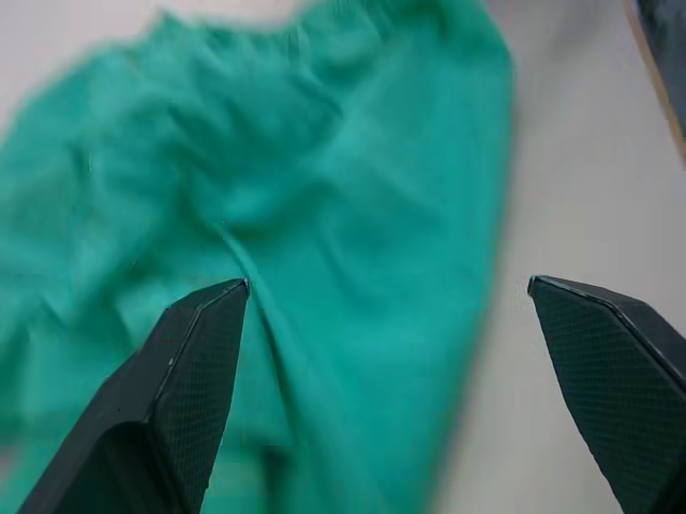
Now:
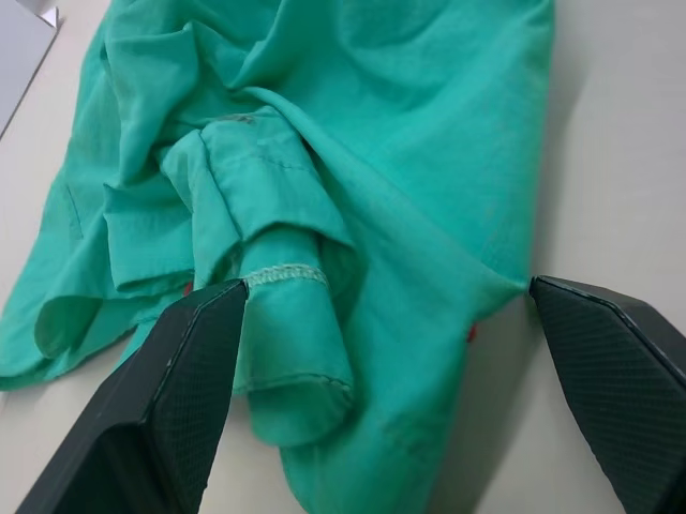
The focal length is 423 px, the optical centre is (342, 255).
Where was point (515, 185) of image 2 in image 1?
[445, 403]
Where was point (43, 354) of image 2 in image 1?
out of view
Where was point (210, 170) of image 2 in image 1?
hidden
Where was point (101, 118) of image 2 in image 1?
[73, 211]
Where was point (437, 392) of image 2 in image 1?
out of view
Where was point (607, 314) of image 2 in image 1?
on the gripper
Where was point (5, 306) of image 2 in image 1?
out of view
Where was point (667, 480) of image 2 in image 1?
on the gripper
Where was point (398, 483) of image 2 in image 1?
out of view
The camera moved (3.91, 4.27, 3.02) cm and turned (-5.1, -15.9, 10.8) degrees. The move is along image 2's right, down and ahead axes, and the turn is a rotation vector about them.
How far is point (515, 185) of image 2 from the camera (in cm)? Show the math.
Match in image 1: (445, 403)
Lens distortion: small
Corrected for the turn = (445, 403) rotated by (5.1, 15.9, -10.8) degrees = (603, 342)
Parallax in y = 342 - 185 = 157 px
Pixels from centre = 342 - 255 = 87 px
Depth = (focal length * move down - pixels from centre * move ahead) / parallax = (423 * 4.27 - 87 * 3.02) / 157 = (1806.21 - 262.74) / 157 = 1543.47 / 157 = 9.8 cm
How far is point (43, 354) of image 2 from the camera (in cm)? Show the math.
Match in image 1: out of view, so can't triangulate
Depth by eye ~ 18.4 cm
